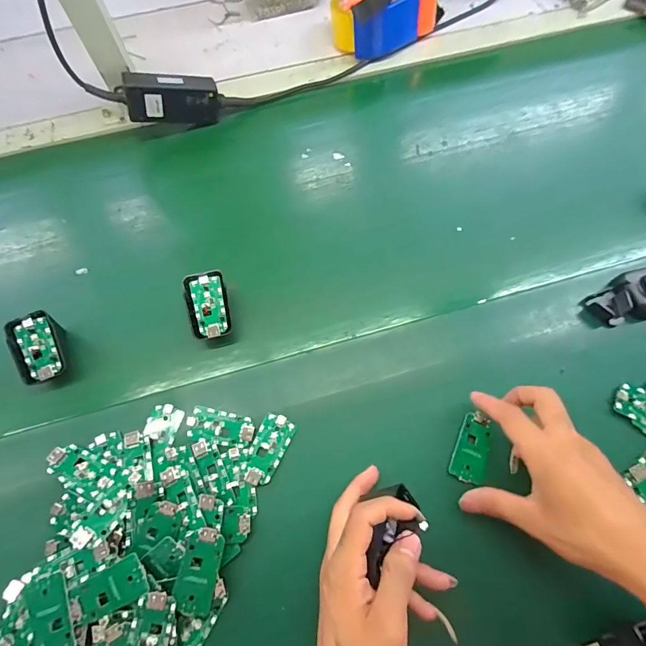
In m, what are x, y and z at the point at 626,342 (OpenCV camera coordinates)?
(0.316, 0.020, 0.401)

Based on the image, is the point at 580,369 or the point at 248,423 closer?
the point at 248,423

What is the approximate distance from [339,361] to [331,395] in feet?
0.12

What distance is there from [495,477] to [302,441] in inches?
7.11

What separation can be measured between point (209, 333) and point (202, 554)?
19.6 cm

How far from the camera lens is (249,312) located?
2.260ft

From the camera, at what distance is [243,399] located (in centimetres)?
37.3

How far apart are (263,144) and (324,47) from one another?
0.18 meters

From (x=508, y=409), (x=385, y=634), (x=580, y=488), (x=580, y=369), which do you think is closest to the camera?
(x=385, y=634)

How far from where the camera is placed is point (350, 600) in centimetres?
24.9

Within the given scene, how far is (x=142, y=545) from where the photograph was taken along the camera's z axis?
0.32 meters

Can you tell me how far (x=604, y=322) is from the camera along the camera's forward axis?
1.312 ft

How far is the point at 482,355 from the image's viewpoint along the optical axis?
0.41 metres

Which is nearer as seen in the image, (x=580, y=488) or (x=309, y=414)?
(x=580, y=488)

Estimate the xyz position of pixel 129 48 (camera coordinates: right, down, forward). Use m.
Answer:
(-0.311, -0.442, 0.618)

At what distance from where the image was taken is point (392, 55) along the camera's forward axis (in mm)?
585

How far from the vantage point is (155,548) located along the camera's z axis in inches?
12.41

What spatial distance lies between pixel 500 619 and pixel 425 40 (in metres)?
0.75

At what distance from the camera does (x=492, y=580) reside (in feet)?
1.13

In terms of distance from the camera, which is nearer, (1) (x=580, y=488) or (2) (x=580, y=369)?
(1) (x=580, y=488)

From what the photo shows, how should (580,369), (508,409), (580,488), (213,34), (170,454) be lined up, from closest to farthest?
1. (580,488)
2. (508,409)
3. (170,454)
4. (580,369)
5. (213,34)

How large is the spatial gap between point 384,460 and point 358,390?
70mm

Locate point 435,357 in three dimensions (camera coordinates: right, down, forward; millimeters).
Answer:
(117, 36, 398)
